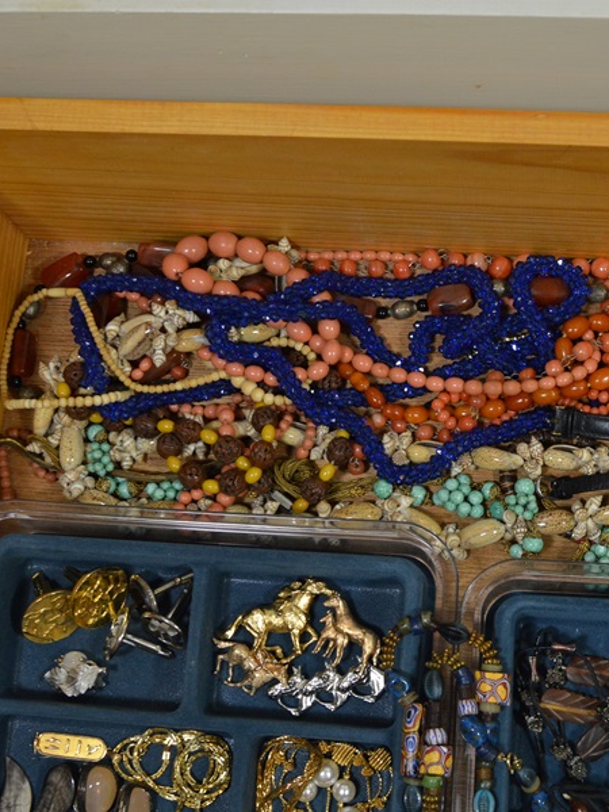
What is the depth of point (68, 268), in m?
0.597
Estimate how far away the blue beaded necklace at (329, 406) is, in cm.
61.1
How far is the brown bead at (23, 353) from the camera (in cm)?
63.5
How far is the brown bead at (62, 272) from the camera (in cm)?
60.3
